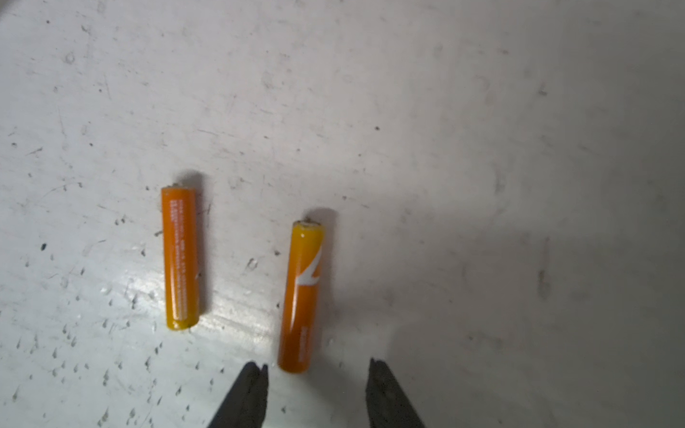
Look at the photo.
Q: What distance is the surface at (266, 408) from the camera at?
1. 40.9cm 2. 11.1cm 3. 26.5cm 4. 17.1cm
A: 2
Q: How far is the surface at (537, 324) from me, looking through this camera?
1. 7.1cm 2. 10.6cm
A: 2
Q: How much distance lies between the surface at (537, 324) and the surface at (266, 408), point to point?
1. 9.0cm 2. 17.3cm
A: 1
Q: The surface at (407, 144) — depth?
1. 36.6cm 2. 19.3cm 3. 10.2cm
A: 3
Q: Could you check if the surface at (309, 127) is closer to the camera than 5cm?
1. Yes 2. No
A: 2
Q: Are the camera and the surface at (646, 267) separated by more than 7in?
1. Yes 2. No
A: 2
